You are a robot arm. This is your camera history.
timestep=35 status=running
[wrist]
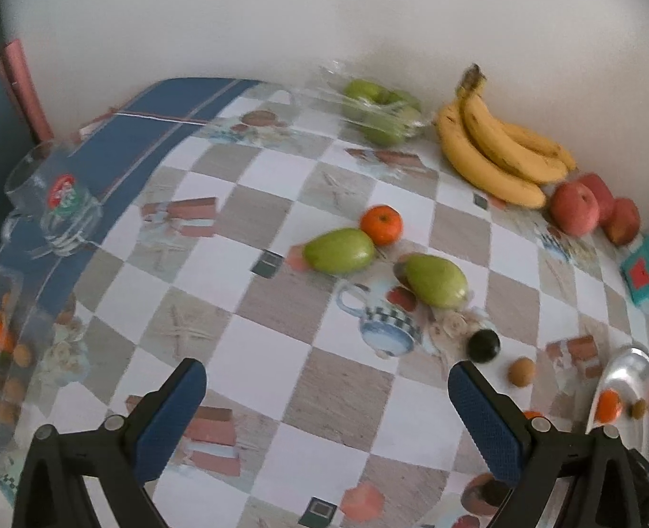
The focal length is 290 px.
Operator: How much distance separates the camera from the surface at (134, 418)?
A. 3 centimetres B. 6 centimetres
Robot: B.
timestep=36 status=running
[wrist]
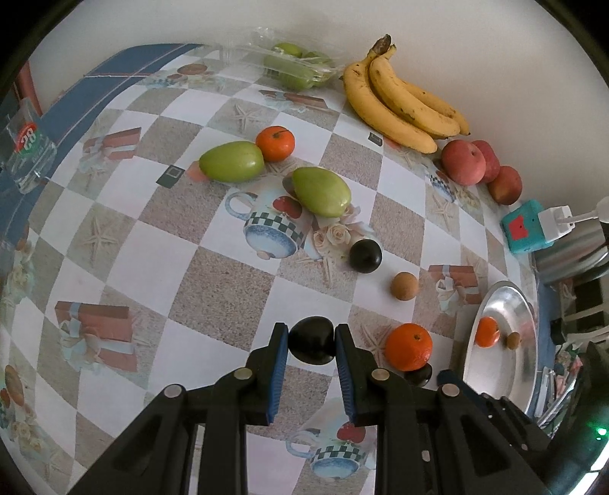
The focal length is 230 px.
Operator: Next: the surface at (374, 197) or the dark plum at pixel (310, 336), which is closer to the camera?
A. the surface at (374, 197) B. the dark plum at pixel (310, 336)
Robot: B.
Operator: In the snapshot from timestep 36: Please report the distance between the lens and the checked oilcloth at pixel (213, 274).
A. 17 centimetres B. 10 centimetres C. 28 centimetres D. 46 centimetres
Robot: A.
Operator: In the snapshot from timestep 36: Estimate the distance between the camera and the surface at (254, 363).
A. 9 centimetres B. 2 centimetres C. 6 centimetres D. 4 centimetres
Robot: A.
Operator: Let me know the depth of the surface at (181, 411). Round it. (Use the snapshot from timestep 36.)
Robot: 6 centimetres
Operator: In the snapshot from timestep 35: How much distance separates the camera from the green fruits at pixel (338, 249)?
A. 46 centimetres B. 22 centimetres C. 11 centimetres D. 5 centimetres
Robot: B.
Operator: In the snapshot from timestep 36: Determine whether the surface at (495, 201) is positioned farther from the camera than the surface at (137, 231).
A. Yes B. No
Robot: A.
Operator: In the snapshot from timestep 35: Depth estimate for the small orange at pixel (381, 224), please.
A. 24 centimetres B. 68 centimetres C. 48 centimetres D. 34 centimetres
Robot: A.
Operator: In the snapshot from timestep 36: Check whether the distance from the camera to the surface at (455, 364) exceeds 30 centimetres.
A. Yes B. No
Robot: B.
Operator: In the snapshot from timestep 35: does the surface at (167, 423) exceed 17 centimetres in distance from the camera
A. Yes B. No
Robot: B.
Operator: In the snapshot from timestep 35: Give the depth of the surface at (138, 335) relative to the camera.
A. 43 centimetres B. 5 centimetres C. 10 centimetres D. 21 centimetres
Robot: D.
